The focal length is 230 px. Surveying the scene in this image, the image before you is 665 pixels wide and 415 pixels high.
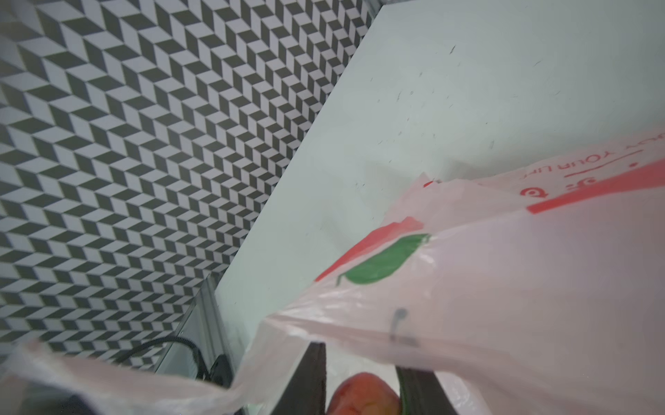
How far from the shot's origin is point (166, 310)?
56.8 centimetres

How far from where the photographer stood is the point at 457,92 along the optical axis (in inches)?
11.52

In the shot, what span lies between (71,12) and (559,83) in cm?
58.5

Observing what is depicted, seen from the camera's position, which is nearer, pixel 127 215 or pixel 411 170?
pixel 411 170

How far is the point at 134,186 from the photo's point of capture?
0.420m

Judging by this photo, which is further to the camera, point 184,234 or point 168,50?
point 184,234

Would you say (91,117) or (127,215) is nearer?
(91,117)

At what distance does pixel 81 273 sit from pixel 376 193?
1.875 feet

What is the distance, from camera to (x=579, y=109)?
210 mm

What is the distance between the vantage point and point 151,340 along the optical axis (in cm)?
58.1

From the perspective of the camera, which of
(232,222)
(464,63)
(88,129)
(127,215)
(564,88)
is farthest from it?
(232,222)

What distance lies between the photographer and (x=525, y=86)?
0.806ft

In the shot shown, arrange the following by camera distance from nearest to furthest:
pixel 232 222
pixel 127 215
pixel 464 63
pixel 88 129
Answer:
1. pixel 464 63
2. pixel 88 129
3. pixel 127 215
4. pixel 232 222

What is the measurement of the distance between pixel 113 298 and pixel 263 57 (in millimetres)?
560

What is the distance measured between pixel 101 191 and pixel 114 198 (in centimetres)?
2.0

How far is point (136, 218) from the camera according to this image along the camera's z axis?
44.3cm

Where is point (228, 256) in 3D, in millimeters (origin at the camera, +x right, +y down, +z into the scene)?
(-292, 107, 580)

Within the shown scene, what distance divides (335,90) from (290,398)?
0.505 m

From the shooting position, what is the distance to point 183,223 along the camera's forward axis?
1.611ft

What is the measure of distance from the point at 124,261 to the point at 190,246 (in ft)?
0.369

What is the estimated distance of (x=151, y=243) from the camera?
0.477 meters

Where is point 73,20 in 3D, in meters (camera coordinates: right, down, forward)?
(-0.359, -0.234, 0.307)

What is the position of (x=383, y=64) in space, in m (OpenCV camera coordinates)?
(0.066, -0.238, 0.403)
